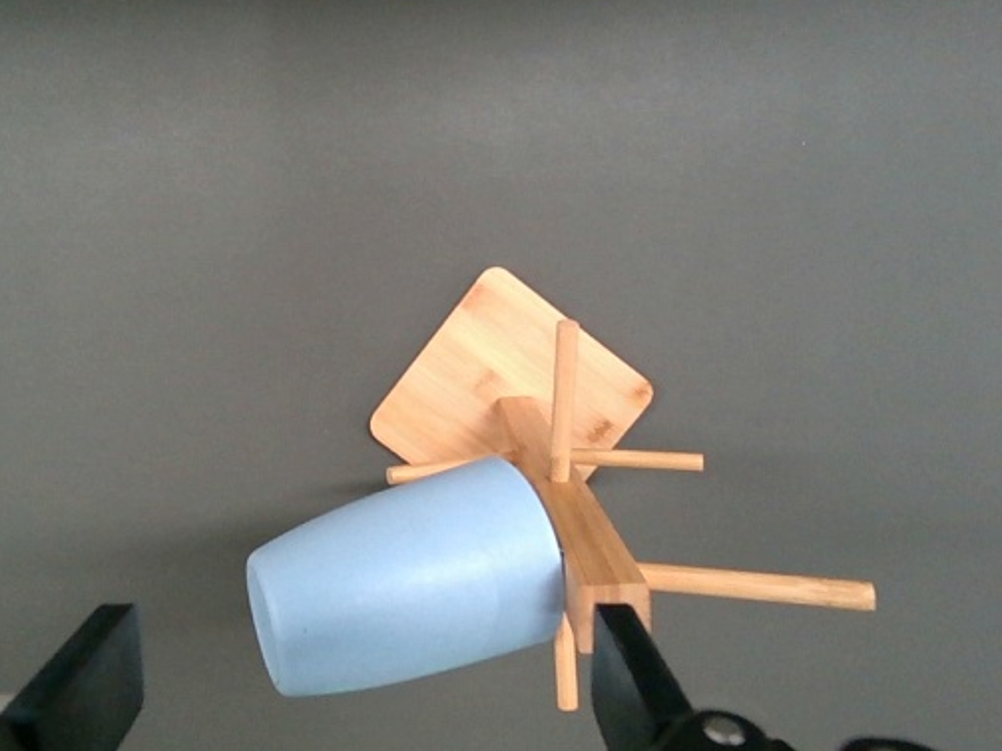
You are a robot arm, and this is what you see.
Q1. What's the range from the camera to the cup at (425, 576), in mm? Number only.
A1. 269

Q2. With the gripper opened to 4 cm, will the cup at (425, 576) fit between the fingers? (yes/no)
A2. no

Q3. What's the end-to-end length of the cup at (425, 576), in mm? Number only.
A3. 113

